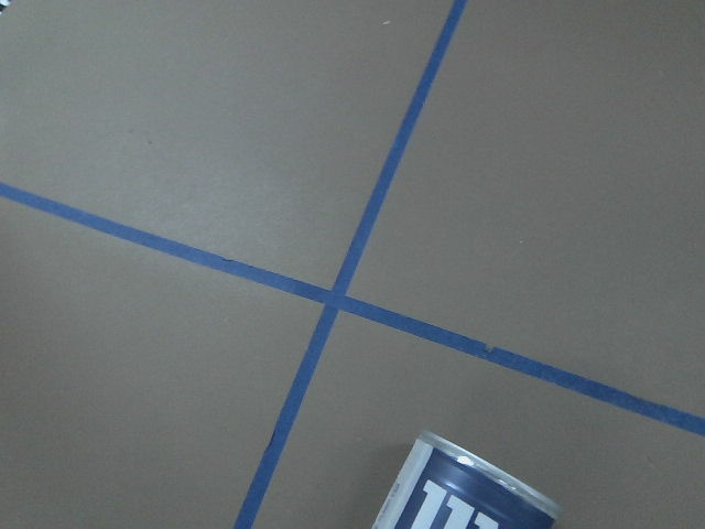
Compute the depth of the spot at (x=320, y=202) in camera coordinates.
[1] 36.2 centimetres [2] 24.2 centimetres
[1] 36.2 centimetres
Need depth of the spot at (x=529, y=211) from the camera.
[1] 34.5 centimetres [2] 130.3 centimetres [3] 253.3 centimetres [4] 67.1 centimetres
[1] 34.5 centimetres
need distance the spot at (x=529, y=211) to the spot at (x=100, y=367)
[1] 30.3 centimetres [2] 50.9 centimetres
[1] 30.3 centimetres
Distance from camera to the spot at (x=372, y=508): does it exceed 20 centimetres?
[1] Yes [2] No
[1] Yes
